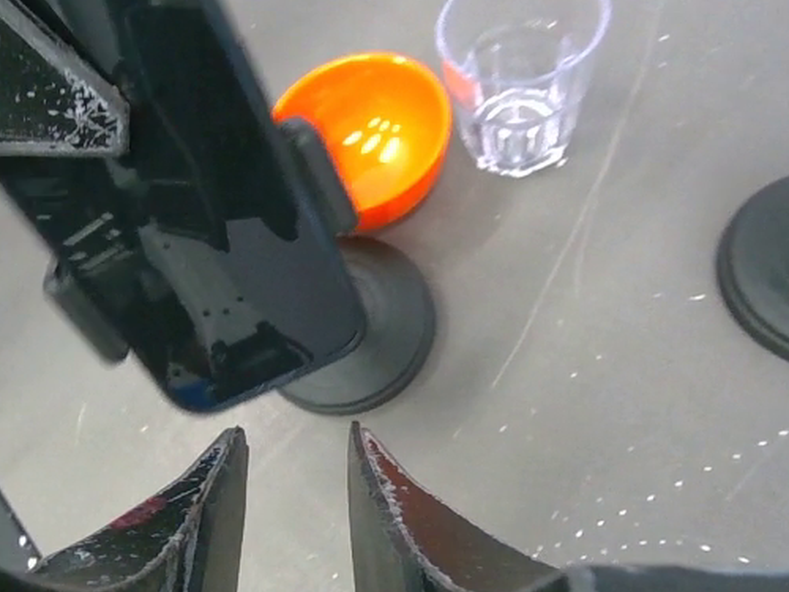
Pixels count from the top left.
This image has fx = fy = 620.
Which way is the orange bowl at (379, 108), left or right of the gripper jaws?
right

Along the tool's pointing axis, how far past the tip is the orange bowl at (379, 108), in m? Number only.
0.286

